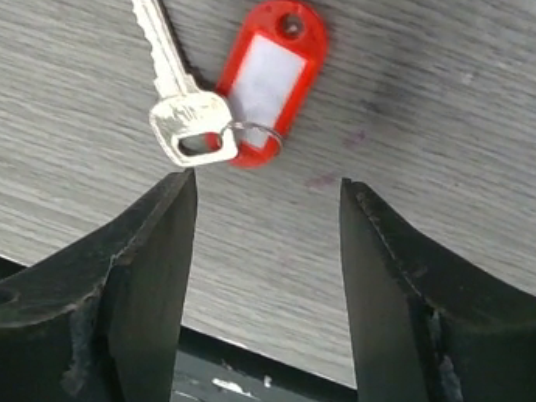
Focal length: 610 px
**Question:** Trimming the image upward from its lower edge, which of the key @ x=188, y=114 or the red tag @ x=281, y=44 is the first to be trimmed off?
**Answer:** the key

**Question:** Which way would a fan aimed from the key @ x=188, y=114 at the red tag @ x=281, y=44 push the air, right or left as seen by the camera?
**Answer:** right

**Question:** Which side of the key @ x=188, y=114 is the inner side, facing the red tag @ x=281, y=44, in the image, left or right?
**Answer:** right

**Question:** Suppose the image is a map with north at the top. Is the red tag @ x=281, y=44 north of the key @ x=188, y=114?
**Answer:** yes

